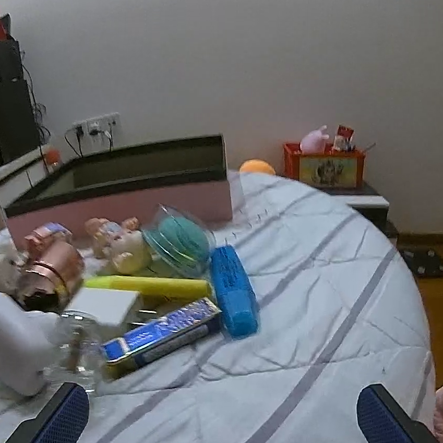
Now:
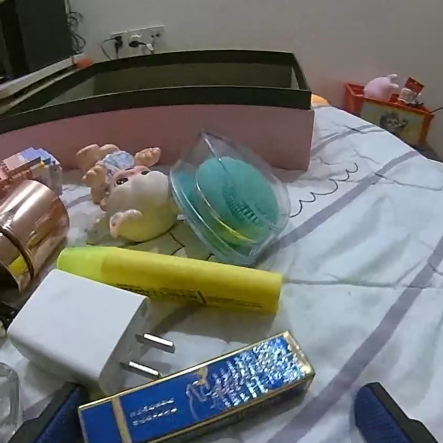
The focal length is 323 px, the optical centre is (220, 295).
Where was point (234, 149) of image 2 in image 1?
[179, 213]
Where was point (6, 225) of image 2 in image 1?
[51, 265]
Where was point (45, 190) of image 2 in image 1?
[70, 246]
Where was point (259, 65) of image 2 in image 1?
[197, 148]
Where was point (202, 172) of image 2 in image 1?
[163, 226]
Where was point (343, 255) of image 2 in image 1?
[250, 262]
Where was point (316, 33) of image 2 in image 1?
[252, 102]
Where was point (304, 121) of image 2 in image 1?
[224, 188]
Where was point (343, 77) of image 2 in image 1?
[280, 138]
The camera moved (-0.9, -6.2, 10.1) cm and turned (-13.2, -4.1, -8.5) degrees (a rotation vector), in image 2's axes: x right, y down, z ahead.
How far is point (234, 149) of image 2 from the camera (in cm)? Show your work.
Match in image 1: (179, 213)
Lens distortion: too large to triangulate
Estimated depth ≈ 15.0 cm
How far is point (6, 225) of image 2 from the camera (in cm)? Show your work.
Match in image 1: (51, 265)
Lens distortion: too large to triangulate
Estimated depth ≈ 13.0 cm
